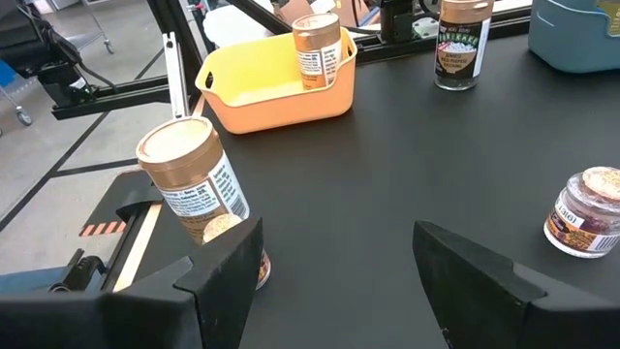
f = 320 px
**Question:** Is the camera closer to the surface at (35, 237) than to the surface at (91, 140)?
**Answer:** yes

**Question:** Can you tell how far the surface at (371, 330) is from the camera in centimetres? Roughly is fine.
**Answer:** 22

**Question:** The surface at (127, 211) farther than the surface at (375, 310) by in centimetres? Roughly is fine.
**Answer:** 13

